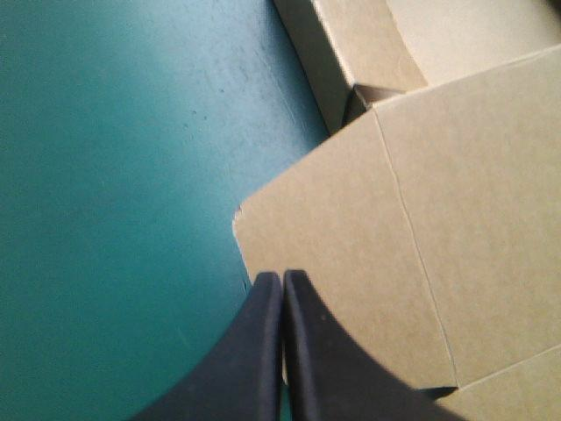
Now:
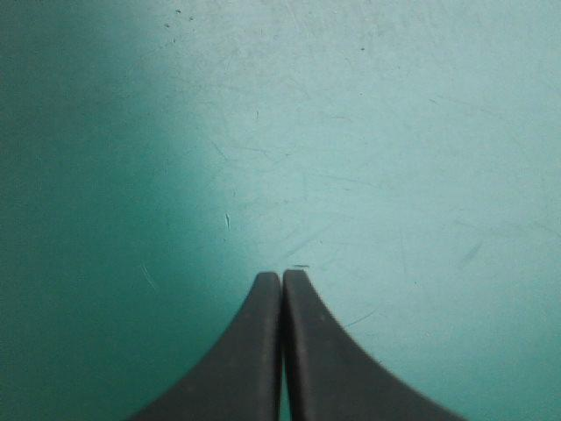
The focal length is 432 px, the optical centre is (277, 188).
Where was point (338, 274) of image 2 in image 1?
hidden
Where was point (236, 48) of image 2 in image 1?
[240, 139]
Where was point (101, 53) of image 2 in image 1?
[131, 153]
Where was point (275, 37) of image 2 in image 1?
[272, 127]
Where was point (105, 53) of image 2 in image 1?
[135, 152]
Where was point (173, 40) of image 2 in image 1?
[189, 137]
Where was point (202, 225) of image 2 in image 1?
[222, 292]
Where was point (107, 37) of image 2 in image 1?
[135, 138]
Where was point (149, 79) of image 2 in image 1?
[171, 171]
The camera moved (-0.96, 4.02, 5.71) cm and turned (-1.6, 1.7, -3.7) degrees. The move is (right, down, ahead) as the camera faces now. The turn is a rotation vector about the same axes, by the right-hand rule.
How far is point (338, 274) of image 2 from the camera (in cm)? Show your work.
In image 1: hidden, so can't triangulate
Estimated depth ~ 24.6 cm
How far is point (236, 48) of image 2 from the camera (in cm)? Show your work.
In image 1: (240, 139)
Lens distortion: small
Corrected for the turn = (240, 139) rotated by (1.6, -1.7, 3.7) degrees = (231, 124)
Shift in y = 124 - 48 = 76 px
Pixels from centre = 124 - 188 = -64 px
Depth = (focal length * move down - pixels from centre * move ahead) / shift = (432 * 4.02 - (-64) * 5.71) / 76 = (1736.64 - (-365.44)) / 76 = 2102.08 / 76 = 27.7 cm
